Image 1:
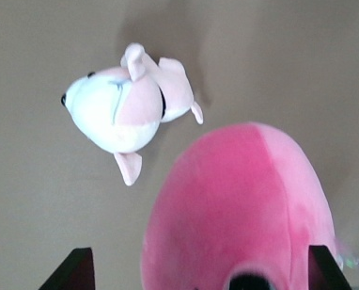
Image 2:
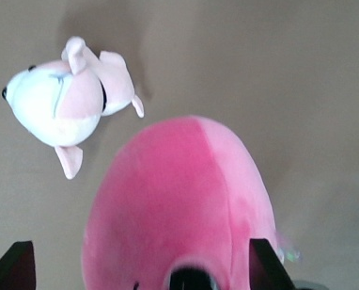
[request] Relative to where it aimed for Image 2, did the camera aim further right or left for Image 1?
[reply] Left.
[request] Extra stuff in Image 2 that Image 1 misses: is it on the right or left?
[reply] Right.
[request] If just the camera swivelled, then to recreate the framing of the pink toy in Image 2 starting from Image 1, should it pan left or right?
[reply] Right.
